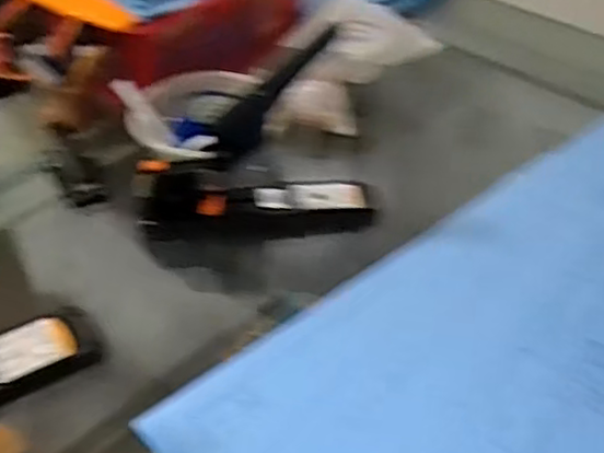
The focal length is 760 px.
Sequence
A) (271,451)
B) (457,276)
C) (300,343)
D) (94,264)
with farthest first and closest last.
(94,264), (457,276), (300,343), (271,451)

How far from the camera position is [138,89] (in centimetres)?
101.3

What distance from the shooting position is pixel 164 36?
105.6 cm

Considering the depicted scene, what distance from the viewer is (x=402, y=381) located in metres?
0.773

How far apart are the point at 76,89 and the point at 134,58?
10.1 cm

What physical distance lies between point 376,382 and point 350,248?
34.99 inches

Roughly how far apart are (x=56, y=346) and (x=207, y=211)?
9.94 inches

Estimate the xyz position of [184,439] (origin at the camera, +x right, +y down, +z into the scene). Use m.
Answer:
(-0.112, 0.202, 0.700)

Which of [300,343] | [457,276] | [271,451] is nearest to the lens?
[271,451]

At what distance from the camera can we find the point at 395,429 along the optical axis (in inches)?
28.44

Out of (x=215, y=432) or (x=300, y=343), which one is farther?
(x=300, y=343)

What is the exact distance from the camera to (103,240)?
1.904 meters

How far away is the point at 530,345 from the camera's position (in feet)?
2.651

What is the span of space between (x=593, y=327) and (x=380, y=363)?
0.748 ft

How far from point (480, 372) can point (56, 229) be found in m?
1.435

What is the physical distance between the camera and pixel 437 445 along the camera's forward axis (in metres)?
0.709

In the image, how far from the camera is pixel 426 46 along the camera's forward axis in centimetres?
118.8

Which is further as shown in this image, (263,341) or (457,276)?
(457,276)

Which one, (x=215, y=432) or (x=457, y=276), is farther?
(x=457, y=276)

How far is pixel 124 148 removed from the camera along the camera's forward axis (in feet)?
3.510

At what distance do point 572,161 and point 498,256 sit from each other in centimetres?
23.1

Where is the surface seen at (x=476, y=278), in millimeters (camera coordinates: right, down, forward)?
(199, 61, 891)

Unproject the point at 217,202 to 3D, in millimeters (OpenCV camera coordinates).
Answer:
(-106, -28, 931)
